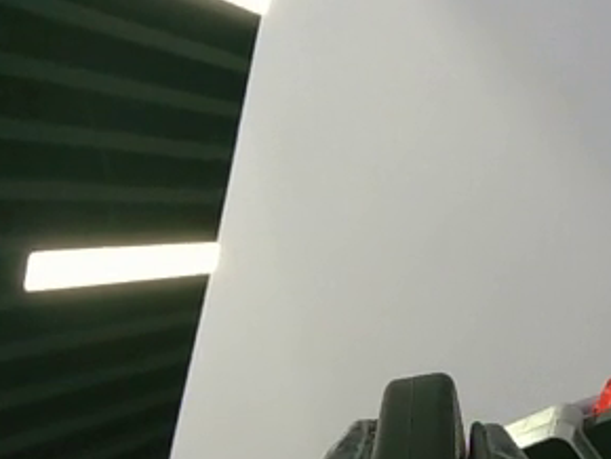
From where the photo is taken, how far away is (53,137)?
241.4 centimetres

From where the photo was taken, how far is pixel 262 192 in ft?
3.022

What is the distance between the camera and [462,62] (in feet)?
2.648

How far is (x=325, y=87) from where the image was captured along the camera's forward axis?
0.879 metres

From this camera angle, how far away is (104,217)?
105.43 inches

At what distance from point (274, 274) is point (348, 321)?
99mm

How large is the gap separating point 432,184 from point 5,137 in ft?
5.702

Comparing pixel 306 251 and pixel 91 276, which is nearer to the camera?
pixel 306 251

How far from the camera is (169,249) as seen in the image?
2949 millimetres

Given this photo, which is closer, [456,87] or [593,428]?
[593,428]

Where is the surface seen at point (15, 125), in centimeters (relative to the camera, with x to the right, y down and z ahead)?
(-72.2, -25.6, 229.3)

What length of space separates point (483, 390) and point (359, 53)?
0.360 metres

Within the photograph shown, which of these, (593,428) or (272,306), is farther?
(272,306)

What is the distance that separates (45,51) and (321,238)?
1.606 m

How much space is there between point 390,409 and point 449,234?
27.71 inches

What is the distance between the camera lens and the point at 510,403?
2.598 feet

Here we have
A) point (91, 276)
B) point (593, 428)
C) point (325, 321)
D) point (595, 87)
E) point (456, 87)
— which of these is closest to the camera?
point (593, 428)

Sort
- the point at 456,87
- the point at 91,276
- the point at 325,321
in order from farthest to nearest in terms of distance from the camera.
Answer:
the point at 91,276, the point at 325,321, the point at 456,87

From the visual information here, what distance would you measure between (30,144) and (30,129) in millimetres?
68

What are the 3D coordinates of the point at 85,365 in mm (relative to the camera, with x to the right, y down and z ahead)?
(-727, 461, 2897)

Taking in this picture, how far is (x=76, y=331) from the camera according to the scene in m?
2.805

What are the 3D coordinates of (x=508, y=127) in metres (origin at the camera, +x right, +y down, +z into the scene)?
(0.194, -0.098, 0.787)

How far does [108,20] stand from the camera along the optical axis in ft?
7.698
